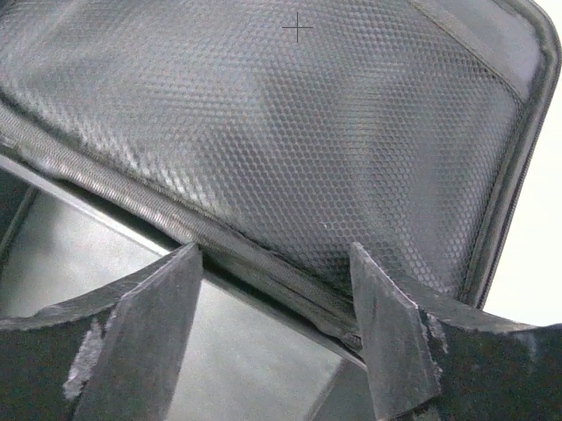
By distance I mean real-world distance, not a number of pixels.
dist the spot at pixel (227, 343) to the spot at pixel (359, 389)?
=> Measured in 3D, the distance from the spot at pixel (227, 343) to the spot at pixel (359, 389) is 3.8 inches.
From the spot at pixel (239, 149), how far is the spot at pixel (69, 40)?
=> The Euclidean distance from the spot at pixel (239, 149) to the spot at pixel (69, 40) measures 3.6 inches.
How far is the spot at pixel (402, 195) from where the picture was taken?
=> The z-distance from the camera to the spot at pixel (402, 195) is 6.6 inches.
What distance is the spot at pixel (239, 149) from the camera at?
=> Relative to the camera, the spot at pixel (239, 149) sits at a depth of 5.9 inches.
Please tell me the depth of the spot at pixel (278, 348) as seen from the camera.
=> The spot at pixel (278, 348) appears at a camera distance of 9.2 inches.
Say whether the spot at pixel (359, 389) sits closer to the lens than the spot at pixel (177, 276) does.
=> no
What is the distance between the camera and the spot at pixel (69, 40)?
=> Relative to the camera, the spot at pixel (69, 40) sits at a depth of 6.0 inches.
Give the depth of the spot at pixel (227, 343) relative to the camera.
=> From where the picture was taken, the spot at pixel (227, 343) is about 9.2 inches away.
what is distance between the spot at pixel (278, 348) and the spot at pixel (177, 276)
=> The segment joining the spot at pixel (278, 348) and the spot at pixel (177, 276) has a length of 5.6 inches.
